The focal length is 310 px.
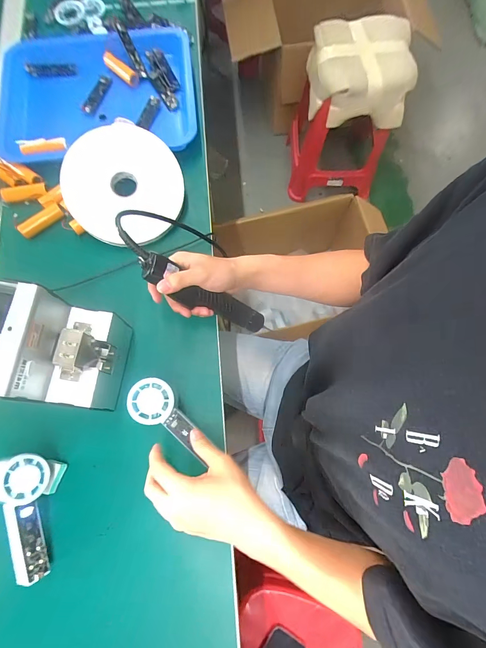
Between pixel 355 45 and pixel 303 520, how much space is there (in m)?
1.337

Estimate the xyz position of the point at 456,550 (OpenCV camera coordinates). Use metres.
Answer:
(0.135, 0.144, 0.183)

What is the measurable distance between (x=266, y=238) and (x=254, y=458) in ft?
2.388

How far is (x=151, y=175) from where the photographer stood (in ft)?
1.663

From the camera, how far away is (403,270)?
0.317m

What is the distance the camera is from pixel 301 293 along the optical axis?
0.473 m

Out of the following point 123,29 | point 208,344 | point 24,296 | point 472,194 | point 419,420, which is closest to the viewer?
point 419,420

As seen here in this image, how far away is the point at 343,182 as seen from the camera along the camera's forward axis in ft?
4.451

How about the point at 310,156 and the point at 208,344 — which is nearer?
the point at 208,344

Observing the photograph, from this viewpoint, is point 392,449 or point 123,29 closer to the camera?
point 392,449

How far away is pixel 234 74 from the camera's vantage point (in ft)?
4.311

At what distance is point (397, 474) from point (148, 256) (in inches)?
13.90

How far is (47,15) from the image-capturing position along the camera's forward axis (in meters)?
0.673

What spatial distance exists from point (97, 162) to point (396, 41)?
109.2 cm

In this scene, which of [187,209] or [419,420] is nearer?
[419,420]

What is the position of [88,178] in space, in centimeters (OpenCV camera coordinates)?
(-23.8, -21.9, 49.6)

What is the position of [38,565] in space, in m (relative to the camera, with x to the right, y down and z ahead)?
(-0.252, 0.298, 0.352)

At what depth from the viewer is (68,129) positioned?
595mm

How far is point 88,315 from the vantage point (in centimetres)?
39.6

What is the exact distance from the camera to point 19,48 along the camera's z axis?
2.021 ft

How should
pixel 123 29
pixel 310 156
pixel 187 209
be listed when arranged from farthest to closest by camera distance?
pixel 310 156
pixel 123 29
pixel 187 209

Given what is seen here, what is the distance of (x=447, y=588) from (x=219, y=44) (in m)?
2.088

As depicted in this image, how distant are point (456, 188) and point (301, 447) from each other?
395mm
